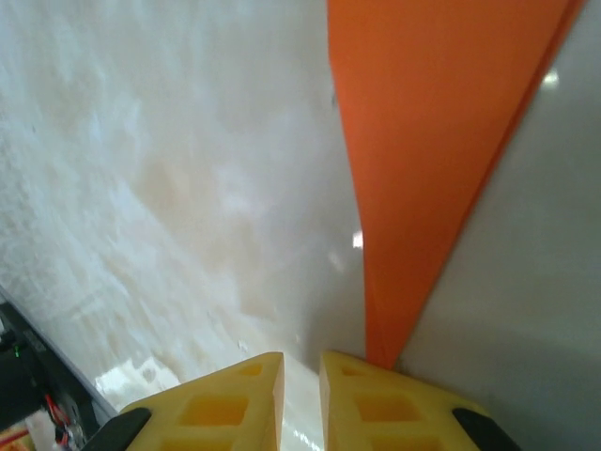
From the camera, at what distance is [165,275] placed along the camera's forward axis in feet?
0.435

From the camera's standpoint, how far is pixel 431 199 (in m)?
0.061

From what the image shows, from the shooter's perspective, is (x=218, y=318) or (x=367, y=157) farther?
(x=218, y=318)

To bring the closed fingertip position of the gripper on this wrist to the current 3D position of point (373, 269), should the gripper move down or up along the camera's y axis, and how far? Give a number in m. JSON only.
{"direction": "up", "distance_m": 0.027}

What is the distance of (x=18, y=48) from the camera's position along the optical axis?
155mm

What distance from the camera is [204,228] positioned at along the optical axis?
108 millimetres

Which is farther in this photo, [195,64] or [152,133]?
[152,133]

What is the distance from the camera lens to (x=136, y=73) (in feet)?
0.347

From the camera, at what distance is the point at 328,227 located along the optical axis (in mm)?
78

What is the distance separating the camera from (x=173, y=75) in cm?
9.6

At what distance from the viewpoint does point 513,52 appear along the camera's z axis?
48 millimetres

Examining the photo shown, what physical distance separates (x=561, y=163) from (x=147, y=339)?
0.164 metres

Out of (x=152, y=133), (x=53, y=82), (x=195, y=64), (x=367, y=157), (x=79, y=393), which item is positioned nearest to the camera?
(x=367, y=157)

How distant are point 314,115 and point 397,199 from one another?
0.076 feet

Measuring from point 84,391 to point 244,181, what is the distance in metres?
0.274

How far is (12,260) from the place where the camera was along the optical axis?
0.969 ft

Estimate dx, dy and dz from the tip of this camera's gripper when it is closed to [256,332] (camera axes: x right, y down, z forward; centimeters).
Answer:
(-1.3, -0.6, 1.4)

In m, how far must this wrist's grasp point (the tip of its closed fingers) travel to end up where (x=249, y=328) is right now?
0.023

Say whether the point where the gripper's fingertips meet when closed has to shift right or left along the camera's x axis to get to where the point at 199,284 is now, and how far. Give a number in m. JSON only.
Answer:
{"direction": "left", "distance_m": 0.033}

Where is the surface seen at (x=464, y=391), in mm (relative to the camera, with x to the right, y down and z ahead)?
(31, 30, 69)

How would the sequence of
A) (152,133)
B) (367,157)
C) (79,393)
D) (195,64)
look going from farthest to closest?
(79,393)
(152,133)
(195,64)
(367,157)

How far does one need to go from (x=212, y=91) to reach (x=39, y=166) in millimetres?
146

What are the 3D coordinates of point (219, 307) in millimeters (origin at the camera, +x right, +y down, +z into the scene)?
(-26, 25, 116)

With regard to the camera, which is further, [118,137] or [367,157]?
[118,137]

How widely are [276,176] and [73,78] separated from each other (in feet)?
0.329

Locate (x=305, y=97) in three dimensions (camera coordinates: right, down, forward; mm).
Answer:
(1, -26, 71)

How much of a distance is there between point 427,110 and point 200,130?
6.0 cm
